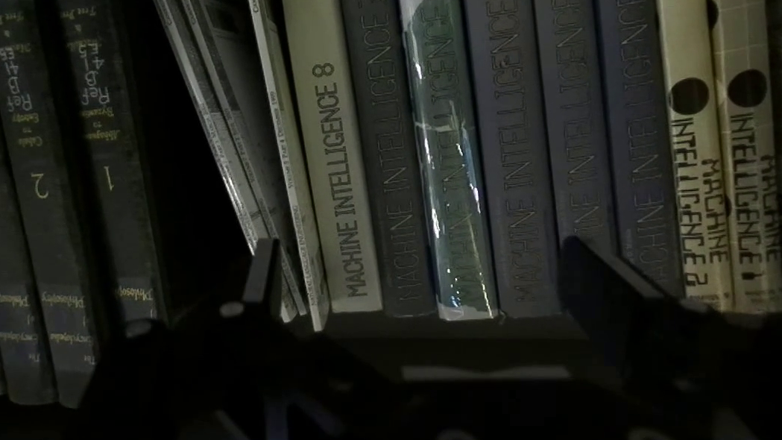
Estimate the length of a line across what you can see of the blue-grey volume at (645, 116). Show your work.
Real span ≈ 3.7 cm
Opposite edges: (607, 120), (666, 114)
Apparent span = √((666 - 607)² + (120 - 114)²) = 59 px
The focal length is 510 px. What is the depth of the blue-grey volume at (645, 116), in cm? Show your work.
Distance = focal length · real span / apparent span = 510 · 3.7 / 59 = 32.0 cm
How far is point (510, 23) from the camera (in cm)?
33.2
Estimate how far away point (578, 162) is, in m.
0.347
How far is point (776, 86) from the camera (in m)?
0.334
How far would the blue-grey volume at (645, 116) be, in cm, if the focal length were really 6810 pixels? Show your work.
Distance = focal length · real span / apparent span = 6810 · 3.7 / 59 = 427.1 cm
